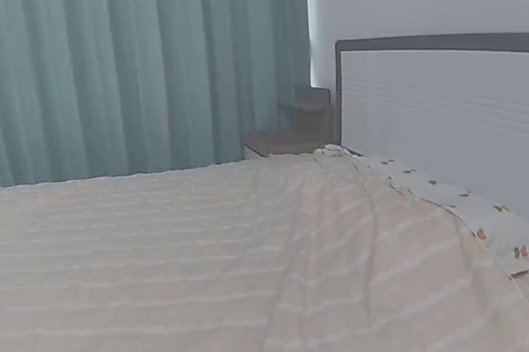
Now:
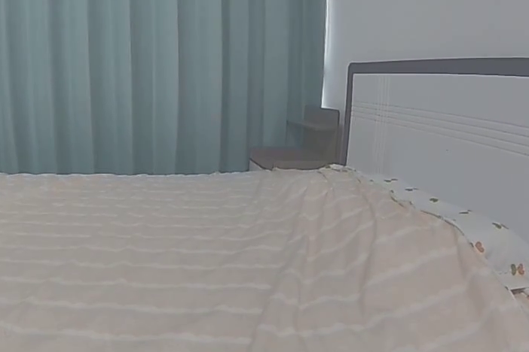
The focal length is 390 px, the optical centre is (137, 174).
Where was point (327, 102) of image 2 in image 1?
[316, 81]
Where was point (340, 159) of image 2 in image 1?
[335, 138]
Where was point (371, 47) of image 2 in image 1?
[357, 20]
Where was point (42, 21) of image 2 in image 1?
[20, 27]
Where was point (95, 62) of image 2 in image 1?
[78, 63]
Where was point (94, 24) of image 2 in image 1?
[73, 24]
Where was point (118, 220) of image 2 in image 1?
[117, 230]
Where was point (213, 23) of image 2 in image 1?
[194, 11]
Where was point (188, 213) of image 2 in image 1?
[187, 215]
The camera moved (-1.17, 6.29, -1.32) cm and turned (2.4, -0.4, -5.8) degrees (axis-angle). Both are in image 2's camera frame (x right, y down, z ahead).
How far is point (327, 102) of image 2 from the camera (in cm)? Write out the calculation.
Match in image 1: (316, 81)
Lens distortion: too large to triangulate
Depth: about 171.2 cm
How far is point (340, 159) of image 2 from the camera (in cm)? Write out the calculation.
Match in image 1: (335, 138)
Lens distortion: too large to triangulate
Depth: about 153.3 cm
